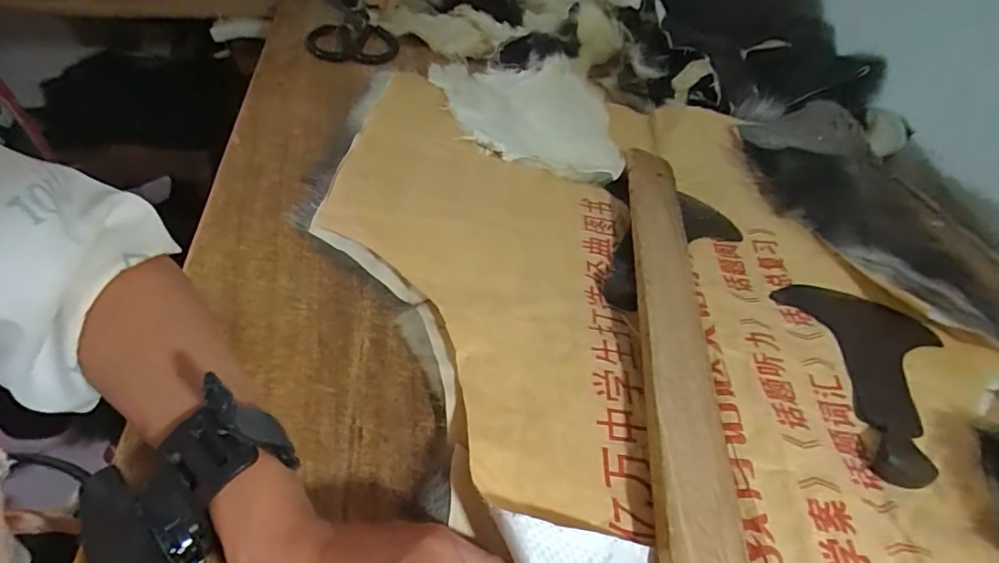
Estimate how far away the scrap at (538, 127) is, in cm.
53.3
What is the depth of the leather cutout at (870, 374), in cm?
36.6
